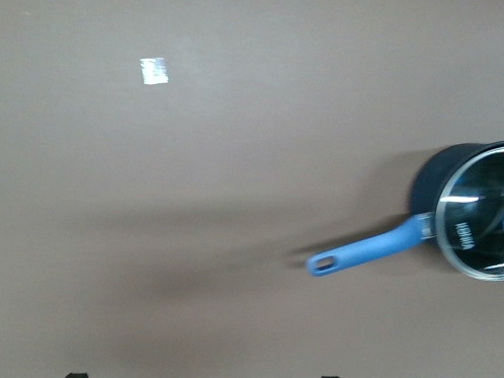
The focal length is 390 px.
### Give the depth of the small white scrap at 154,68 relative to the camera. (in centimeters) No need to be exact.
The depth is 49 centimeters.

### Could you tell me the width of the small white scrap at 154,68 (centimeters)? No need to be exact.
Probably around 3 centimeters.

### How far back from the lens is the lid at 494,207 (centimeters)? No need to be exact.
Somewhere near 49 centimeters.

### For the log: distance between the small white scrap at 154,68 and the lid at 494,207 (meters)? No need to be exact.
Just about 0.47 meters.

